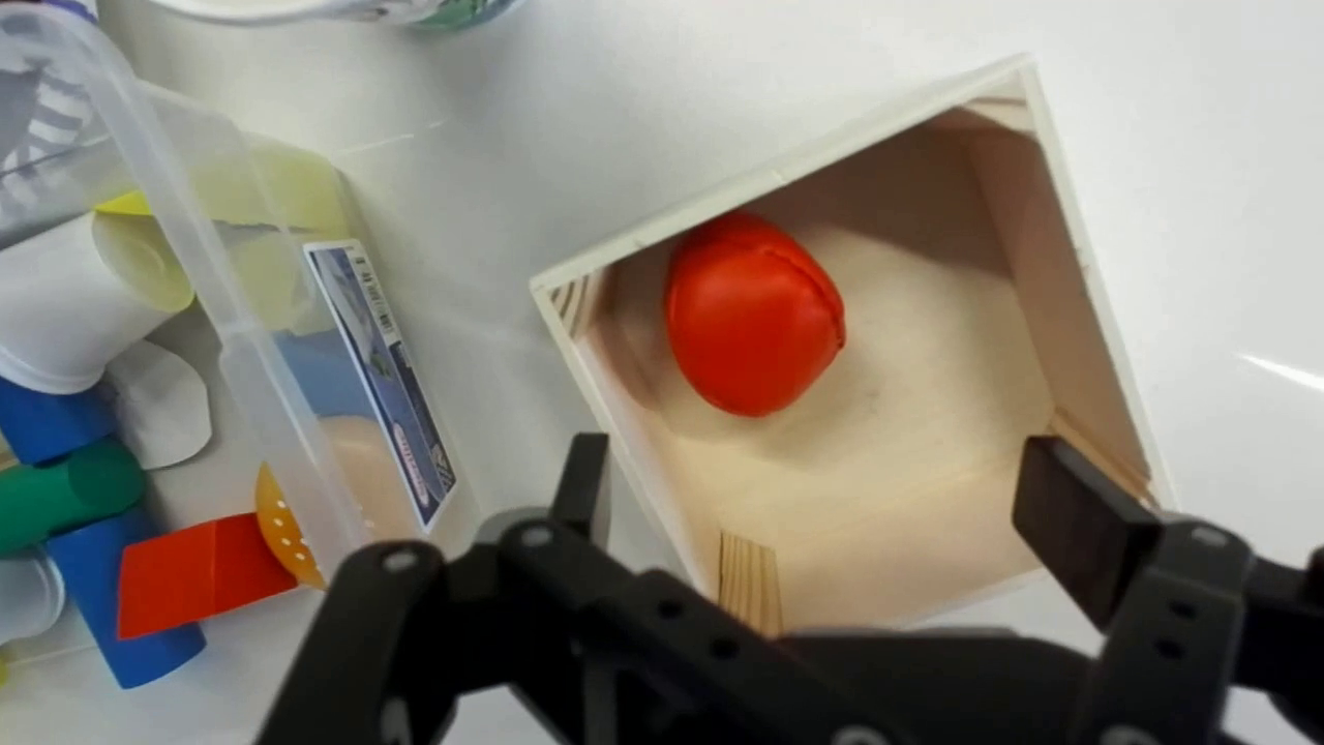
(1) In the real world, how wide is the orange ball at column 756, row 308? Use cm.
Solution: 5.4 centimeters.
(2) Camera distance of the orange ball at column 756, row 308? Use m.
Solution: 0.206 meters.
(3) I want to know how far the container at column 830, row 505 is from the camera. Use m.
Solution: 0.271 meters.
